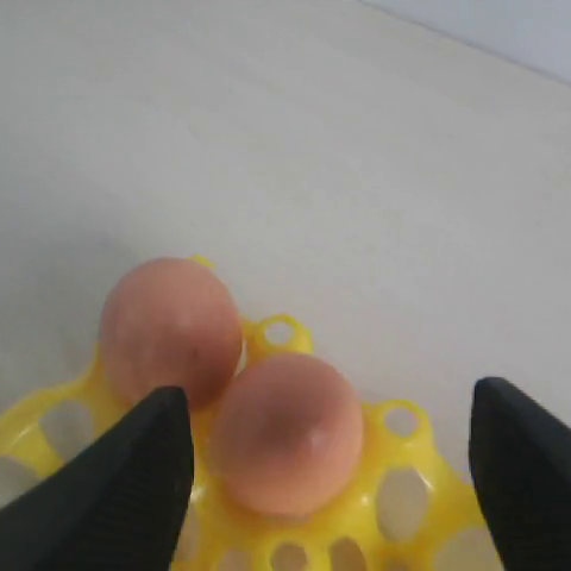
TCP approach distance the corner egg ... 0.049 m.
left or right from the jaws to the corner egg ... Left.
